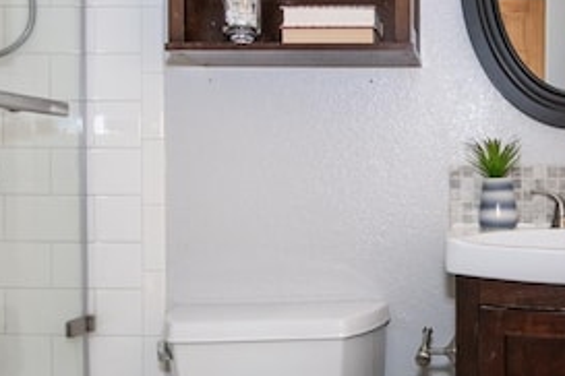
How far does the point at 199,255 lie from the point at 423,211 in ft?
1.82

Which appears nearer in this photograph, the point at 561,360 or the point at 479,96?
the point at 561,360

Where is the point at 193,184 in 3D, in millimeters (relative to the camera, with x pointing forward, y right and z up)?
(2087, -213, 12)

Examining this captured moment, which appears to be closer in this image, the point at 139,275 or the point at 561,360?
the point at 561,360

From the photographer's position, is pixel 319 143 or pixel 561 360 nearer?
pixel 561 360

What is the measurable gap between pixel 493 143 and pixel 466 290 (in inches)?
18.6

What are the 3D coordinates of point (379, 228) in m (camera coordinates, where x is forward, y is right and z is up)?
(2.03, 0.24, -0.10)

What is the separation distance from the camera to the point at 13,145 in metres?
1.90

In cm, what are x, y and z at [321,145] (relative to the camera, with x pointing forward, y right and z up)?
(203, 10, 10)

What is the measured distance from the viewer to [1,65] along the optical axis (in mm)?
1858

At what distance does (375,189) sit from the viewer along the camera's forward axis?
2.02m

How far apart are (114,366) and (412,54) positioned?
41.6 inches

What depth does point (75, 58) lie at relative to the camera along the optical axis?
207 cm

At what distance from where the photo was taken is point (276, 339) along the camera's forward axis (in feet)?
5.92

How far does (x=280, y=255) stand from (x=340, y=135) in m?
0.33

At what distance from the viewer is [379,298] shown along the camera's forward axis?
204 centimetres

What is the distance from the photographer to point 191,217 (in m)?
2.09

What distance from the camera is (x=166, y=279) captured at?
6.94 feet

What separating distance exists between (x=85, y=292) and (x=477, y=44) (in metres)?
1.13

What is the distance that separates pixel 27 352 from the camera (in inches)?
77.7

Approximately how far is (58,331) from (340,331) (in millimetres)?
689
